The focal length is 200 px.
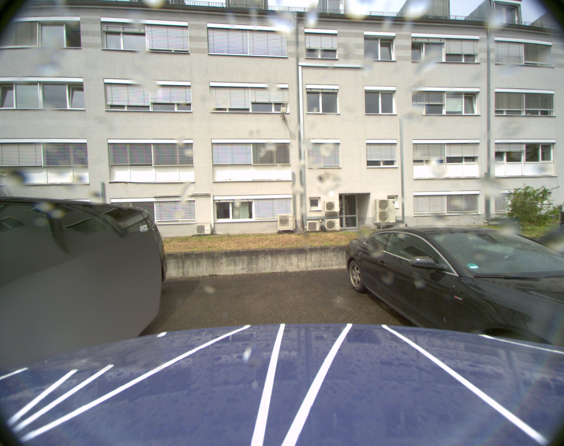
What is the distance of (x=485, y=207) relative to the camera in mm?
12071

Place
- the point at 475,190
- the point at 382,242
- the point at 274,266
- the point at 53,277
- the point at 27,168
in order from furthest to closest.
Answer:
the point at 475,190, the point at 27,168, the point at 274,266, the point at 382,242, the point at 53,277

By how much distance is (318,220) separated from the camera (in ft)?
36.4

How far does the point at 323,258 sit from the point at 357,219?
844cm

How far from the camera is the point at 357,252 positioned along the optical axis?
4.03 m

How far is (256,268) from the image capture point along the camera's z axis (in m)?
5.49

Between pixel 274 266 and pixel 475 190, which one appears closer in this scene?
pixel 274 266

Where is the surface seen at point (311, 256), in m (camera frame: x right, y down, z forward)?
(0.80, 0.90, 5.66)

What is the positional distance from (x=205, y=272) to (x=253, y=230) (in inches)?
221

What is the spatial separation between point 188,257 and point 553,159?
21.5 m

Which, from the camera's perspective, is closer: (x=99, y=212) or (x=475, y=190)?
(x=99, y=212)

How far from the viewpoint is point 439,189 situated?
11762mm

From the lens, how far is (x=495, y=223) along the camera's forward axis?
12146 millimetres

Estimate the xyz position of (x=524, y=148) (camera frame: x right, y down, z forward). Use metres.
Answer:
(17.41, -5.50, 14.30)

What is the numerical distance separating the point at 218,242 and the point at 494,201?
16401 millimetres

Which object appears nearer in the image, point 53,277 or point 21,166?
point 53,277

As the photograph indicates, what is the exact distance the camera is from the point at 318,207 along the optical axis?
37.3ft

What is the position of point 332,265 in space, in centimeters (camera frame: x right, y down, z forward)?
(144, 117, 573)

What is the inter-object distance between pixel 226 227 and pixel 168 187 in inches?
145

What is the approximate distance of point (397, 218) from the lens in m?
11.6

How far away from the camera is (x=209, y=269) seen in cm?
541

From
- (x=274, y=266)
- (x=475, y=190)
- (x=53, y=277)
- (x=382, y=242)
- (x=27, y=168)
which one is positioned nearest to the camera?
(x=53, y=277)

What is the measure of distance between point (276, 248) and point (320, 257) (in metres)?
1.63
